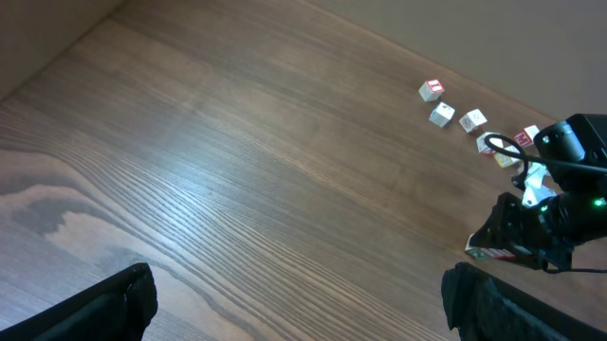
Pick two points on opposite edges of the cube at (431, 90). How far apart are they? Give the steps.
Actual span ≈ 4.3 cm
Endpoints: (423, 98), (440, 82)
Apparent span = sqrt((440 - 423)^2 + (98 - 82)^2) = 23 px
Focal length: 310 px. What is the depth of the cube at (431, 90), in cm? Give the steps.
Depth = focal length * actual span / apparent span = 310 * 4.3 / 23 = 58.0 cm
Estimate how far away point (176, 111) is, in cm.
53.4
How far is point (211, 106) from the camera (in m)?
0.548
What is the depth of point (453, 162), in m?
0.573
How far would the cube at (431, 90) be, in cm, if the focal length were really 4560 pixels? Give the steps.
Depth = focal length * actual span / apparent span = 4560 * 4.3 / 23 = 852.5 cm
